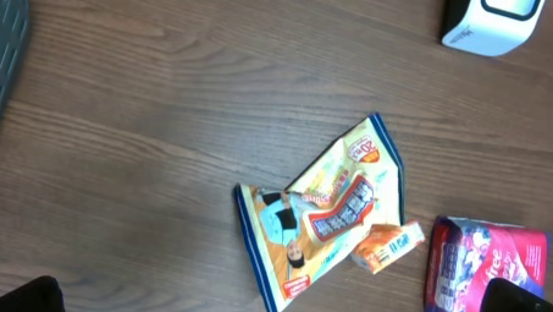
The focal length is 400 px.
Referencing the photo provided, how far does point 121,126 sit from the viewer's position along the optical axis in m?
0.432

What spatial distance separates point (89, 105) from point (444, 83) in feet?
1.409

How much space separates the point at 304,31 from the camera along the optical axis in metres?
0.479

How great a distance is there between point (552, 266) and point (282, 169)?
387mm

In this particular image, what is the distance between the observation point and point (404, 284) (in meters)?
0.488

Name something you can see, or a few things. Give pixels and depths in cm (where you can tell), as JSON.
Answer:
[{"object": "small orange packet", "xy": [386, 244], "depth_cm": 43.0}, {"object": "yellow snack bag", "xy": [325, 208], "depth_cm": 43.9}, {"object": "red-and-purple pack", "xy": [484, 272]}]

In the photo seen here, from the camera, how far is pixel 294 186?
45.8cm

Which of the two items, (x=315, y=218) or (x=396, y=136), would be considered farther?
(x=396, y=136)

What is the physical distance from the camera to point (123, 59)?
1.432ft

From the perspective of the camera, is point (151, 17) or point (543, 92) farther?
point (543, 92)

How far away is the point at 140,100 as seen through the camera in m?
0.438

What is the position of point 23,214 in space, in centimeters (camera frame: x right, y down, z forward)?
(-26.7, 6.2, 40.8)

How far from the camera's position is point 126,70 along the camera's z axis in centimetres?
43.6

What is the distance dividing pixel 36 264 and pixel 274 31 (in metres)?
0.369

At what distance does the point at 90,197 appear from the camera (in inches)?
16.62

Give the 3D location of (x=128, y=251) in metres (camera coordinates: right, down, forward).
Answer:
(-0.162, 0.104, 0.427)

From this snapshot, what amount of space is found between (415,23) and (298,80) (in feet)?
0.567

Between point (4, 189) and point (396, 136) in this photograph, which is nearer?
point (4, 189)
